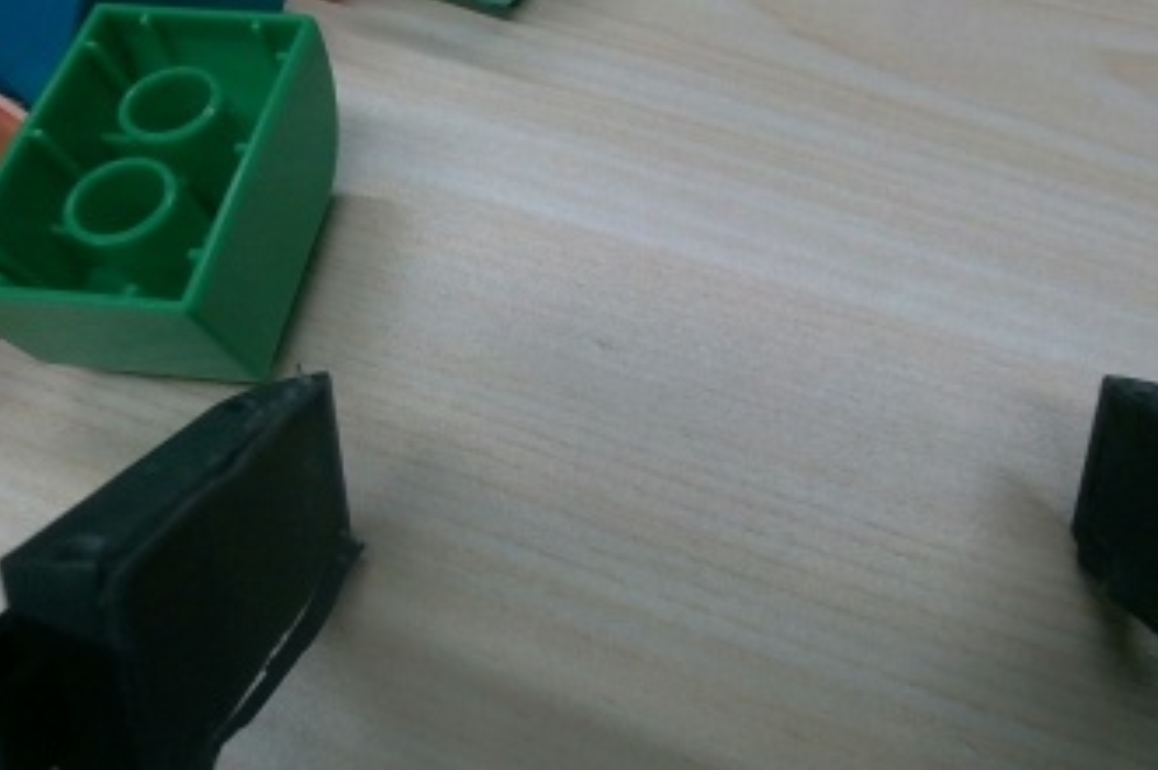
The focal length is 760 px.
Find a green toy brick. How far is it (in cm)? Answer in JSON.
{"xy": [127, 257], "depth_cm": 9.3}
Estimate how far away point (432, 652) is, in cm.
9.1
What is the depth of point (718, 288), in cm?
11.4
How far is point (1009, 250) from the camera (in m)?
0.117
